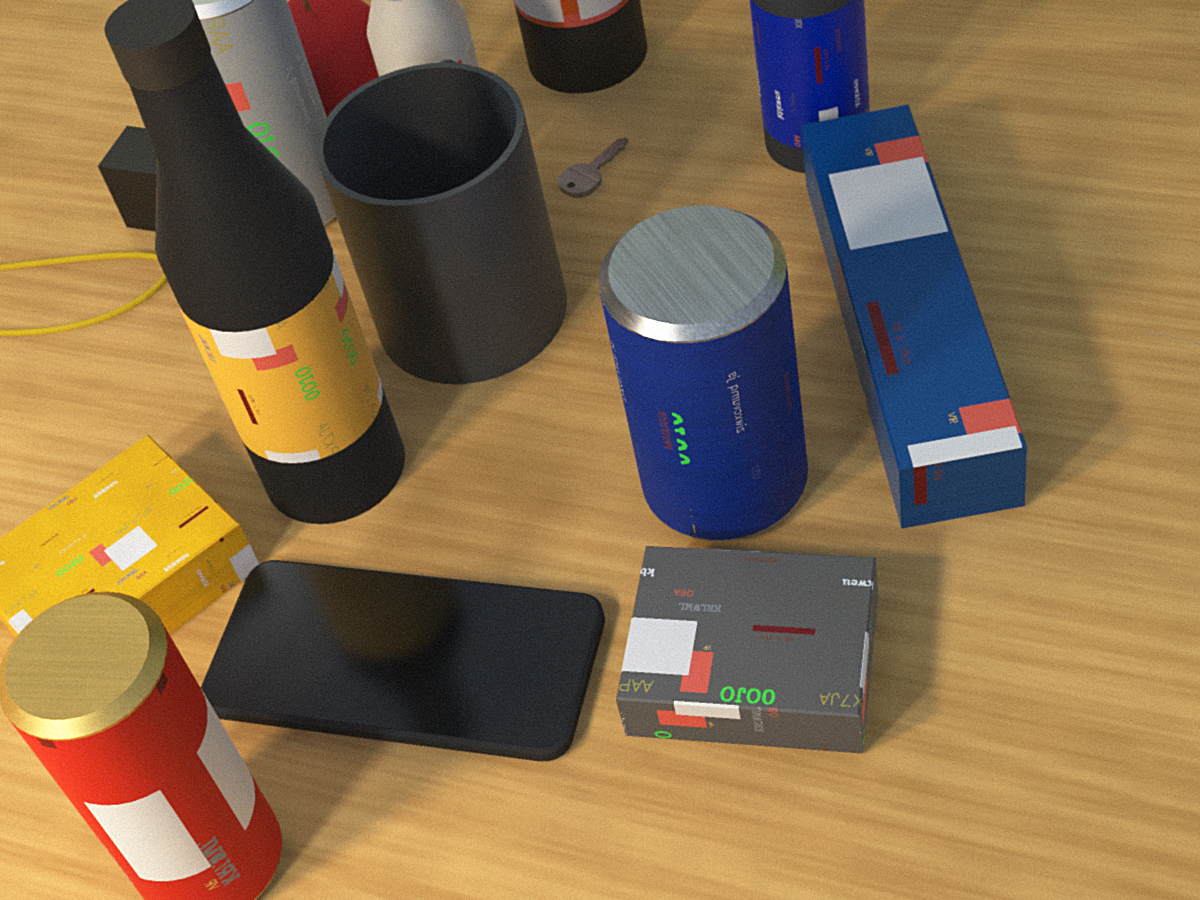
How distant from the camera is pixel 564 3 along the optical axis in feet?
2.836

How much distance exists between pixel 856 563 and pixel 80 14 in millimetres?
576

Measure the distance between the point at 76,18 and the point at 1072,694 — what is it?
25.81 inches

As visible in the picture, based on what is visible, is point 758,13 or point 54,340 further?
point 54,340

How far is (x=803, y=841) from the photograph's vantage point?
2.087 ft

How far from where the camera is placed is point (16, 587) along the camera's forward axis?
2.367 feet

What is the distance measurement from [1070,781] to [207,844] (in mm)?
291

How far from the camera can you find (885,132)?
0.800 meters

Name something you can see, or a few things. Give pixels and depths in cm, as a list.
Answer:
- box (750, 649): 65.8 cm
- mug (454, 249): 73.6 cm

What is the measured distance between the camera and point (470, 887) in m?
0.644

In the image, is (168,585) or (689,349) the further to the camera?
(168,585)

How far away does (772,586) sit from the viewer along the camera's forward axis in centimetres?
67.3

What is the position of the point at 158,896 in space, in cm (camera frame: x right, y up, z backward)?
(-15.0, -15.1, -63.1)

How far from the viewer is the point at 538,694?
0.680m

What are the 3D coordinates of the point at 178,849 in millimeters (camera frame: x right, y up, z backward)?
(-137, -130, -607)

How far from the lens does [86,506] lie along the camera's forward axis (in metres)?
0.743

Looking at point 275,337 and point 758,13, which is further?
point 758,13

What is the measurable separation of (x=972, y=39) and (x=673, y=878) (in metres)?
0.451
